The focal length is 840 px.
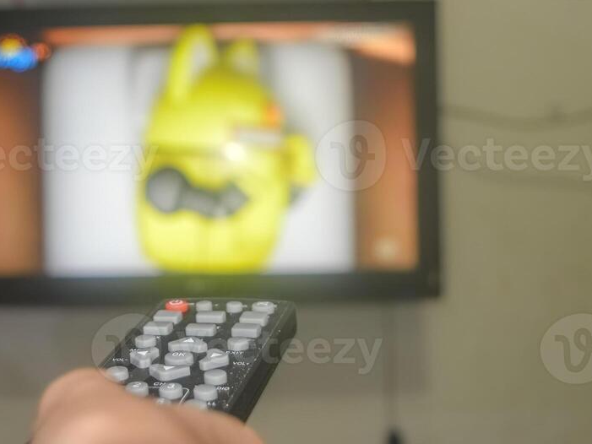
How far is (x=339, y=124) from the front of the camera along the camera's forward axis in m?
1.31

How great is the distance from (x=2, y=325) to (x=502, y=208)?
2.80ft

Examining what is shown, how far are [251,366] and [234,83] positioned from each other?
77 centimetres

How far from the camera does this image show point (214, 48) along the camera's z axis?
4.23ft

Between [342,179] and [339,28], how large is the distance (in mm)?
232

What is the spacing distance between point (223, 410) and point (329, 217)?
79cm

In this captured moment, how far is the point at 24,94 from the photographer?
4.16 feet

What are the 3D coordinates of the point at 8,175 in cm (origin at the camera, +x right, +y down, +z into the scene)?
(-45, -7, 127)

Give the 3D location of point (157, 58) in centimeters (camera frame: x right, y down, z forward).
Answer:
(-22, -25, 129)

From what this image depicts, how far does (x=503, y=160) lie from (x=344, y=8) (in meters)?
0.38

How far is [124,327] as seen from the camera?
4.52 ft

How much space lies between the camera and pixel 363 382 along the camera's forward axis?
142 centimetres

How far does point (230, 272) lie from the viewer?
129 cm

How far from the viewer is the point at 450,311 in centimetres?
143

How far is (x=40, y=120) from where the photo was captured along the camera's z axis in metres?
1.27

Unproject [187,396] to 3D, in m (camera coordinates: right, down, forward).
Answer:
(-0.07, 0.11, 0.55)

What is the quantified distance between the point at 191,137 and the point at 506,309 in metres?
0.59

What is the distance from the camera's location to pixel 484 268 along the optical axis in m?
1.44
